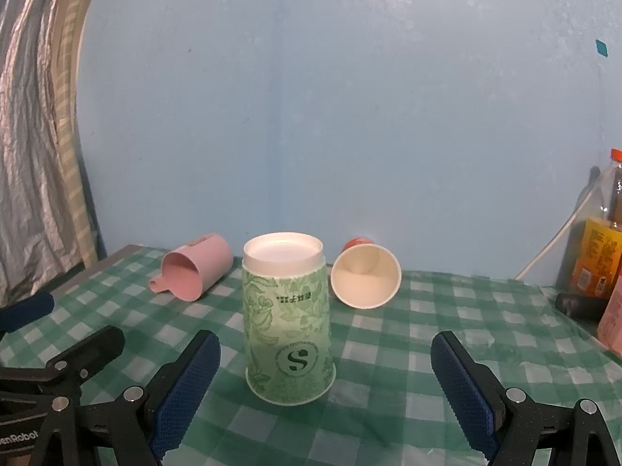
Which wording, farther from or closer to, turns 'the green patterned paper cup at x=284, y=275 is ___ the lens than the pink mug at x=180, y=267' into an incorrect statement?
Farther from
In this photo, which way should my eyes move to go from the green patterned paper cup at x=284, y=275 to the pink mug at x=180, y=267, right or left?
Left
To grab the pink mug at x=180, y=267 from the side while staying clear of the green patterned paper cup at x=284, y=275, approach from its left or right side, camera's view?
Left
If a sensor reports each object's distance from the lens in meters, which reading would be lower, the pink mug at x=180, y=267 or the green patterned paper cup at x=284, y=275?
The green patterned paper cup
